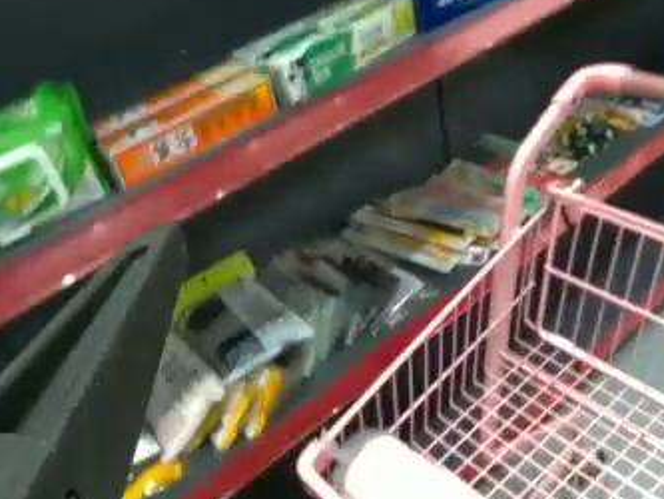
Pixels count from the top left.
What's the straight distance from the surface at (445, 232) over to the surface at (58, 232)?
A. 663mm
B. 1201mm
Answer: A.
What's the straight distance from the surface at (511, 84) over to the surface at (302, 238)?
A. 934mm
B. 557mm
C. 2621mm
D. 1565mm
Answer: B.
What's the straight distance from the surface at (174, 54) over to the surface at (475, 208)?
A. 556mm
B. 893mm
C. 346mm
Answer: A.
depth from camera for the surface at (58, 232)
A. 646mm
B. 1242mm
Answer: A.
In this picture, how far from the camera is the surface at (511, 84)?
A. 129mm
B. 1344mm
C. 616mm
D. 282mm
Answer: B.
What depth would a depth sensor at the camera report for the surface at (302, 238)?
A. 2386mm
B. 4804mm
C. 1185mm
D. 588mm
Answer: C.
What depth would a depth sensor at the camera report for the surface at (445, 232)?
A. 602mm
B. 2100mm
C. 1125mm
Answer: C.
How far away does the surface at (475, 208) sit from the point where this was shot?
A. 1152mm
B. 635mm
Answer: A.
